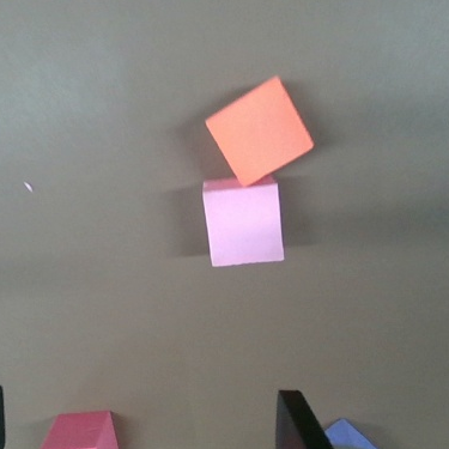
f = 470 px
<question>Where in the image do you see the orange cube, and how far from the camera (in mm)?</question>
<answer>(259, 129), 353 millimetres</answer>
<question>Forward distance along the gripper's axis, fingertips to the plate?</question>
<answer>Plate not found.</answer>
